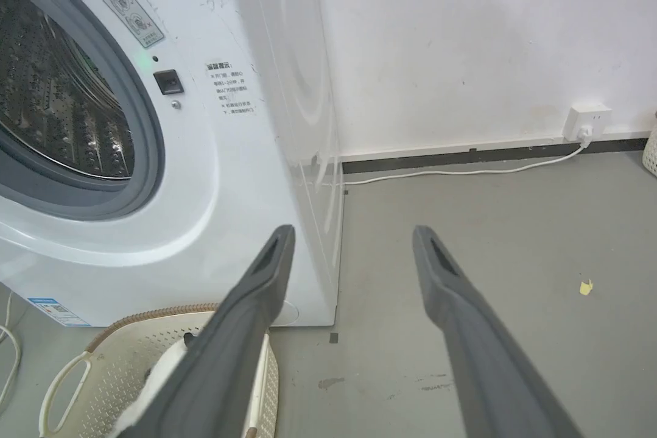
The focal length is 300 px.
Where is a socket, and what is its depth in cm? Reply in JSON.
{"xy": [592, 114], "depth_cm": 77.4}
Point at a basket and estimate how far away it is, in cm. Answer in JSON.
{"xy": [126, 349], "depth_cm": 49.2}
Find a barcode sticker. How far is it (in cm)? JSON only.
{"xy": [47, 305], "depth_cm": 56.4}
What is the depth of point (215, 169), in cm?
33.4
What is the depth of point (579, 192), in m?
0.773
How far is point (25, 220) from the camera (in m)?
0.433
